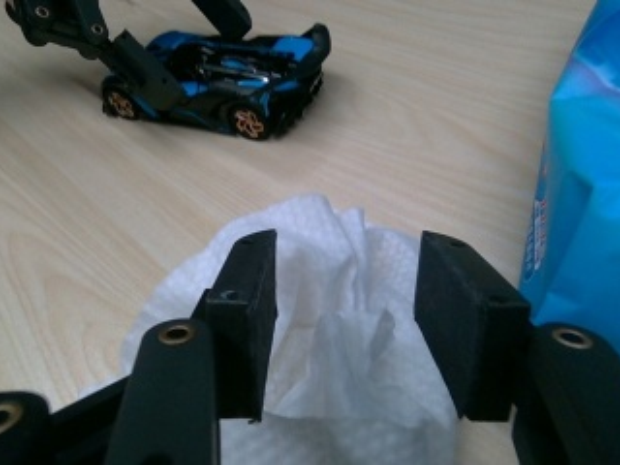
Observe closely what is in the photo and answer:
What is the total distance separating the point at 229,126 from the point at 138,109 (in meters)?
0.064

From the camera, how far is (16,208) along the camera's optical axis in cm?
21.7

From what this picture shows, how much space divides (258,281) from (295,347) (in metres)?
0.059

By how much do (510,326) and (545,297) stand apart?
0.054 metres

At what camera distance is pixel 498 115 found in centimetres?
21.4

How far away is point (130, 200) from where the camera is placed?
0.209 m

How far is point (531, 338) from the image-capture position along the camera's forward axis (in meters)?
0.068

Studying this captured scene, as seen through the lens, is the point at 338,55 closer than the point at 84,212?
No

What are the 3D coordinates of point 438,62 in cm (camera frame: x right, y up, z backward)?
(7.8, 10.2, -25.4)

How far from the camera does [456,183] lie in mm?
188

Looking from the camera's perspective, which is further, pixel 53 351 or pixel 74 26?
pixel 74 26

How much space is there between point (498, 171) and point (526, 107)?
0.171 ft

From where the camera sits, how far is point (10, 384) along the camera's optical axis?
0.152m

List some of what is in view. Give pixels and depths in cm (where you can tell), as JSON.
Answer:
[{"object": "car", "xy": [225, 82], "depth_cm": 22.1}, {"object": "wipe", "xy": [322, 233]}]

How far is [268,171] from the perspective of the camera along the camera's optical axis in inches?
8.26

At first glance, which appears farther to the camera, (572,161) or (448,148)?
(448,148)

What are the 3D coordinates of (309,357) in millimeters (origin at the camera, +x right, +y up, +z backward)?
(0, -37, -126)

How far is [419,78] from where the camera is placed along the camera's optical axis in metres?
0.245
